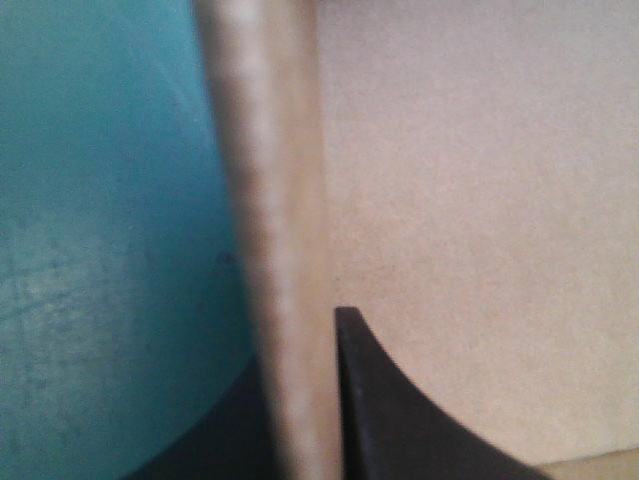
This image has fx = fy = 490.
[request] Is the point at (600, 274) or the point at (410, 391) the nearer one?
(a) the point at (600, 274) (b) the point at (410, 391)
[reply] b
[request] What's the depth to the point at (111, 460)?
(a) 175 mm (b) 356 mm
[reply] a
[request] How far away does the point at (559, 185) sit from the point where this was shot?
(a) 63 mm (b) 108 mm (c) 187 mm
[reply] c
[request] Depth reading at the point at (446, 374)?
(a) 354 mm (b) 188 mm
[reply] b
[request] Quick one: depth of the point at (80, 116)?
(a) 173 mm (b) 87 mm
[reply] a
